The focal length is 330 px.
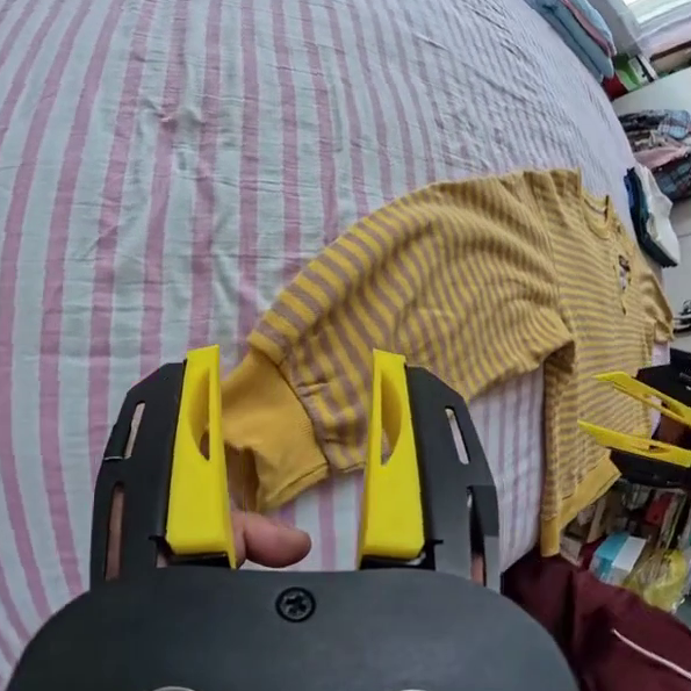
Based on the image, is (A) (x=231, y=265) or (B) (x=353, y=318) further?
(B) (x=353, y=318)

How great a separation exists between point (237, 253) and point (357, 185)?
3.85 inches

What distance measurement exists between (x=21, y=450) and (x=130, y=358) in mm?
77

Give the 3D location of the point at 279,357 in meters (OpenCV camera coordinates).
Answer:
(-0.032, 0.006, 0.159)

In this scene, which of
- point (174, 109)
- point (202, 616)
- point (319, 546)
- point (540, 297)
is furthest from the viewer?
point (540, 297)

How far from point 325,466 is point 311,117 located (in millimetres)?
224

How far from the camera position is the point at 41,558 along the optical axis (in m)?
0.10

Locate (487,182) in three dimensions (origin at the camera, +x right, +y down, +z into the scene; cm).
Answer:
(13.4, -14.5, 26.7)

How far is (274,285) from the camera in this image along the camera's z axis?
6.96 inches

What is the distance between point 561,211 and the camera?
1.127 feet

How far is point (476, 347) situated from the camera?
0.827 feet

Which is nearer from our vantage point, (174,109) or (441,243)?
(174,109)

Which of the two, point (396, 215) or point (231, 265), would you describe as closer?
point (231, 265)

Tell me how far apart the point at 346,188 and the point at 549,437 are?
12.24 inches

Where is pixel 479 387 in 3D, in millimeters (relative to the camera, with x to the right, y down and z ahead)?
(107, 32, 251)

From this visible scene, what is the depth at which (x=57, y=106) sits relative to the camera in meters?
0.11

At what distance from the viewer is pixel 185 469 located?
6.8 cm

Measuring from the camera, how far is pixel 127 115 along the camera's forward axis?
0.13 m

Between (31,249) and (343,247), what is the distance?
0.17m

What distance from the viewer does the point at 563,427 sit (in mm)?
326

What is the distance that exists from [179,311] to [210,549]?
12.6 centimetres

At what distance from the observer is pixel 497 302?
26.6 centimetres

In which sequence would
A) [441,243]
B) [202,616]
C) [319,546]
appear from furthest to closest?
[441,243] → [319,546] → [202,616]
